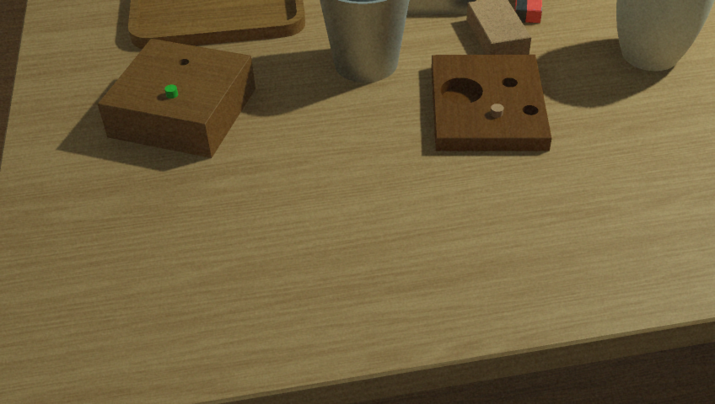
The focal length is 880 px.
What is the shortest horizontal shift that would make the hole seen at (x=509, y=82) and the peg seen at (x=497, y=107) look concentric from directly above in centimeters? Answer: 4.6
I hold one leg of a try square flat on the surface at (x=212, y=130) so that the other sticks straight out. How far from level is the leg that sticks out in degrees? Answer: 0
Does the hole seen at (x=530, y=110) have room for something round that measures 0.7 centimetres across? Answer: yes
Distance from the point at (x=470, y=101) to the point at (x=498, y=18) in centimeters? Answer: 11.0
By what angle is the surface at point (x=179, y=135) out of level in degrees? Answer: 90
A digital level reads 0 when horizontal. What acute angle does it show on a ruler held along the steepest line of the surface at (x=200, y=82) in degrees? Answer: 0
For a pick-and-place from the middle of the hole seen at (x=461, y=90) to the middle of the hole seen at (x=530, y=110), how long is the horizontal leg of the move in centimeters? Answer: 6.4
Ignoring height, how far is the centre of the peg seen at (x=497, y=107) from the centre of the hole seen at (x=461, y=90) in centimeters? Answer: 4.3
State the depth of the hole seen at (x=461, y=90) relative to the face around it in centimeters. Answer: 1.2
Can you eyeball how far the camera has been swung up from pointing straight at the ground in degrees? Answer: 45
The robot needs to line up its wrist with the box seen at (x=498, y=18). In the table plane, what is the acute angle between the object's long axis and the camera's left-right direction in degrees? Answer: 78
